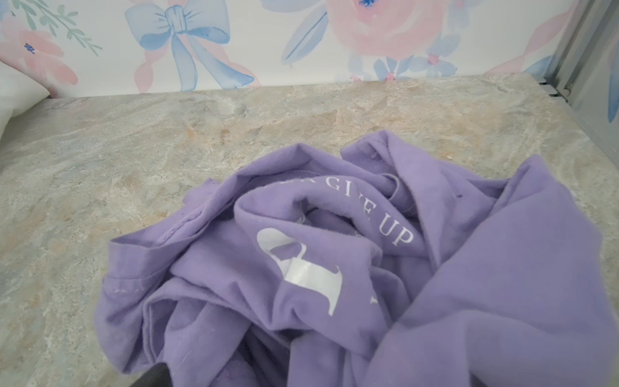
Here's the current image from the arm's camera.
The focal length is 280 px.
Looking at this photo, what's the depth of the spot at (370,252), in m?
roughly 0.116 metres
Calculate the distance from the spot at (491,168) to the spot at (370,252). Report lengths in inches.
roughly 7.9 inches
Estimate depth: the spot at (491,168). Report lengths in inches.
roughly 10.1 inches
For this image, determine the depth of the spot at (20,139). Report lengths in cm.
roughly 36.7 centimetres
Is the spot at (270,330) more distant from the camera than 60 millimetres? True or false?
true
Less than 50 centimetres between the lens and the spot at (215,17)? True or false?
true
